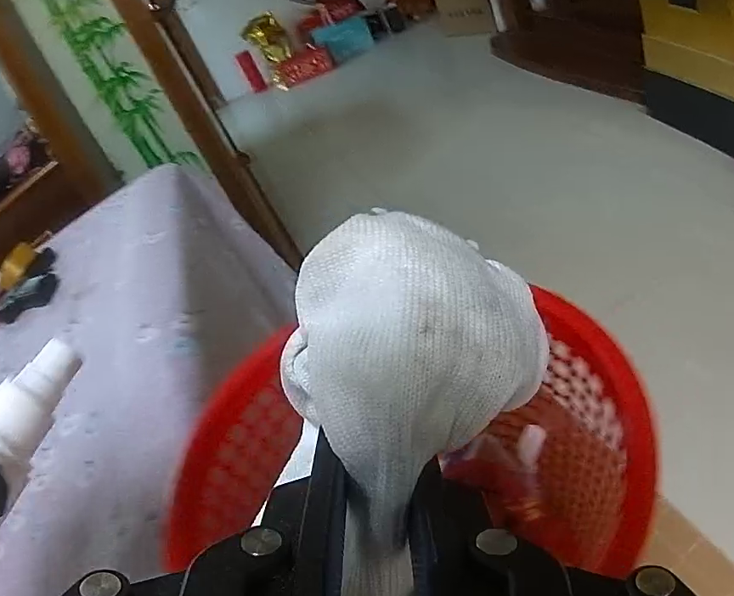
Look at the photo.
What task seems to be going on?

Putting a white knit item into a basket

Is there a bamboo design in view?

Yes, a green one.

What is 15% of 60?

9

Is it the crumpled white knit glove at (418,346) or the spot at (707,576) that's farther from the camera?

the spot at (707,576)

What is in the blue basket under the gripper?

The basket under the gripper is red, not blue.

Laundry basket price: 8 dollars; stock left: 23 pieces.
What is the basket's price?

The basket costs 8 dollars.

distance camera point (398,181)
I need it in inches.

81.3 inches

